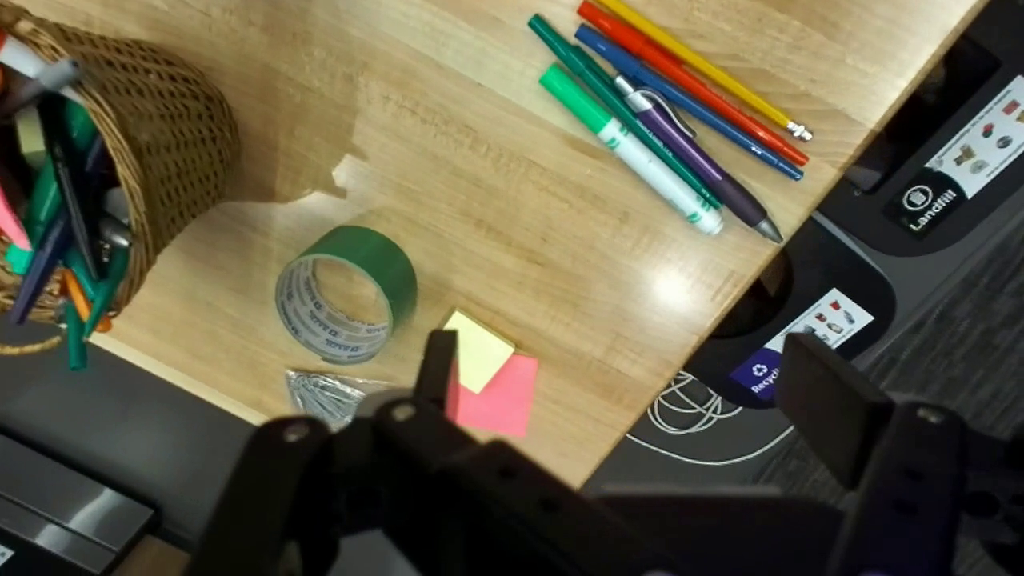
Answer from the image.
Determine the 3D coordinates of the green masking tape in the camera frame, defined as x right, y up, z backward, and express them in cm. [-11.9, -3.8, -42.1]
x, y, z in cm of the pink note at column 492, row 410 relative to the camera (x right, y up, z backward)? [-1.6, -9.5, -45.5]
